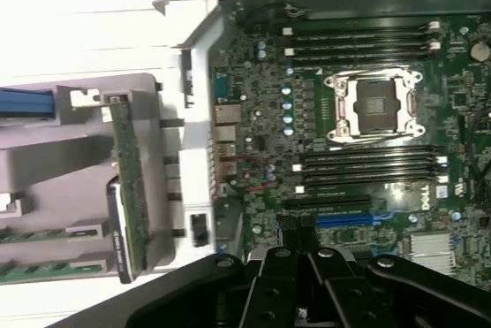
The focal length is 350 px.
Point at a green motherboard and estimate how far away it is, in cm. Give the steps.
Location: (277, 109)
Edges: (356, 19), (361, 255)
Apparent size = √((361 − 356)² + (255 − 19)²) = 236 px
Actual size ≈ 24.6 cm
Depth = focal length × actual size ÷ apparent size = 350 × 24.6 ÷ 236 = 36.5 cm
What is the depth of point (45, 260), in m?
0.365
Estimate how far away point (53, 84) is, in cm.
35.8
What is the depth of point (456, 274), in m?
0.368
